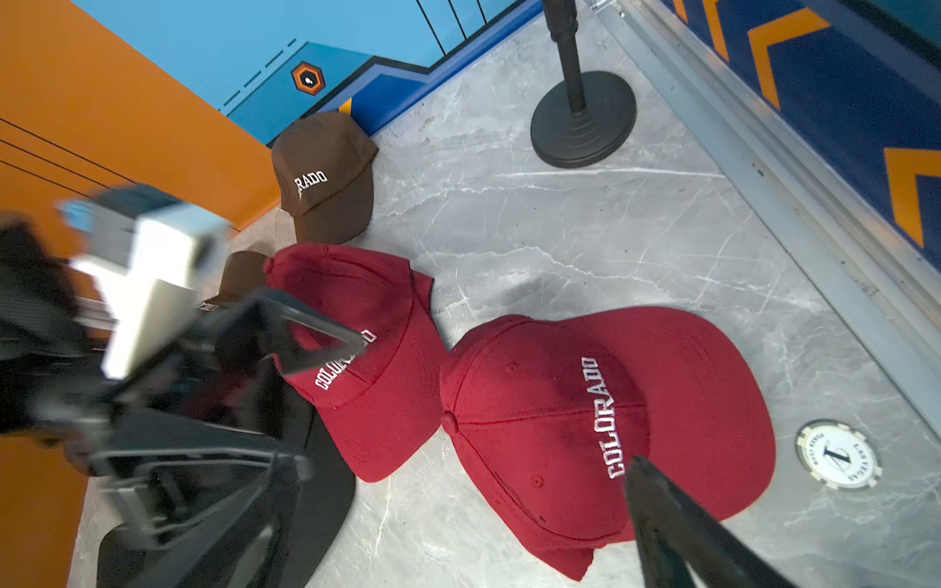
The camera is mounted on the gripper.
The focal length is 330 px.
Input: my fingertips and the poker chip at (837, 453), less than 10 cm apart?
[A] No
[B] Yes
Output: A
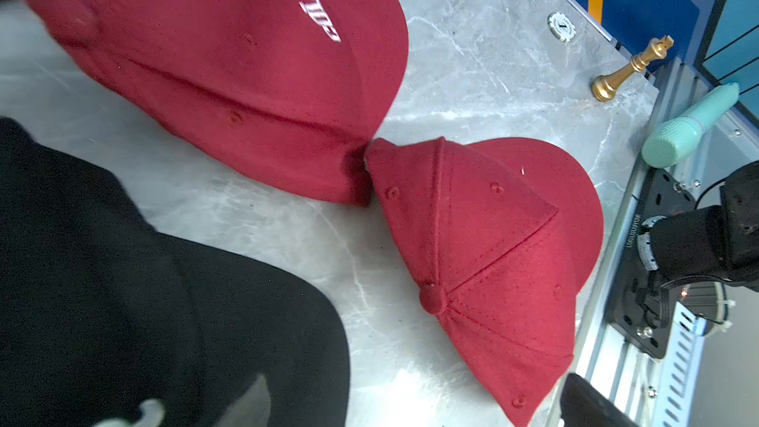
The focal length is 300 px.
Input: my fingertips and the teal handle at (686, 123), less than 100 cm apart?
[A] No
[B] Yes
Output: B
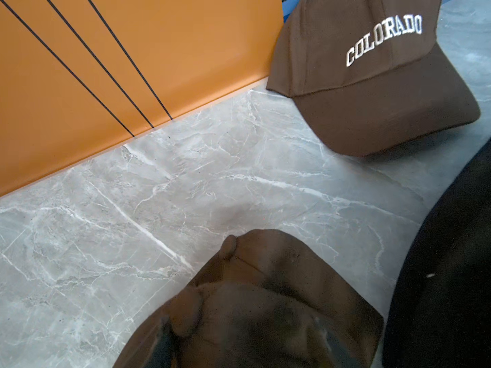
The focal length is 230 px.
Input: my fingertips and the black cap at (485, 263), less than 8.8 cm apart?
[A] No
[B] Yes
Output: A
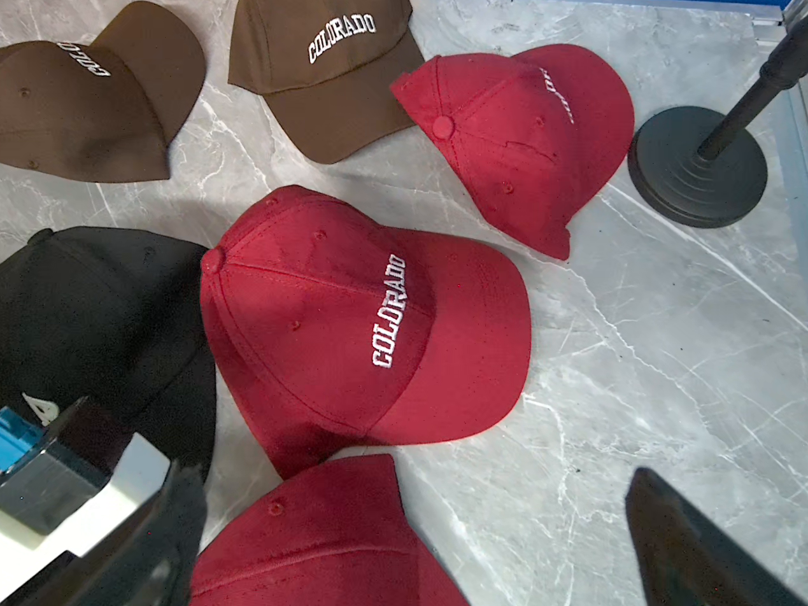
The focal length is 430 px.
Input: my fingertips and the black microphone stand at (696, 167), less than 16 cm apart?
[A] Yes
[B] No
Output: B
